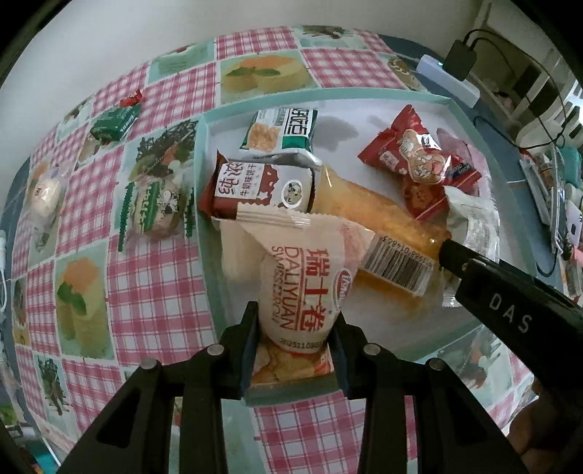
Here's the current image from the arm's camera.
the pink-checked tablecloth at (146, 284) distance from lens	15.8 centimetres
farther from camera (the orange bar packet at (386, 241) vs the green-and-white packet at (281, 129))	the green-and-white packet
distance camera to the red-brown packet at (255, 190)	14.5 centimetres
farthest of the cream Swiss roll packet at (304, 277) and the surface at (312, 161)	the surface at (312, 161)
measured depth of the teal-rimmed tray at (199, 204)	14.3 centimetres
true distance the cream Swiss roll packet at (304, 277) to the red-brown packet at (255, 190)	8.3 centimetres
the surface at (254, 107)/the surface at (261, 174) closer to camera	the surface at (261, 174)
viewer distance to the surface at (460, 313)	14.4 centimetres
